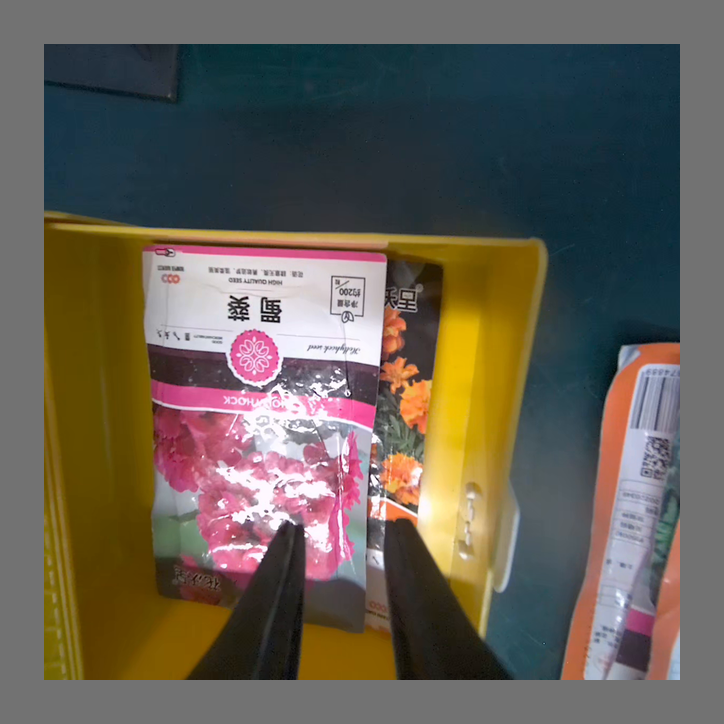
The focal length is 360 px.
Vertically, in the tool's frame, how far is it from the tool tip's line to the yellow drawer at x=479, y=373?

Around 1.4 centimetres up, I think.

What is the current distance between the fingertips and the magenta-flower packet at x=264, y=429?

7.4 centimetres.

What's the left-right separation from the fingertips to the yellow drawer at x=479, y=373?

From here, 5.3 centimetres to the right.

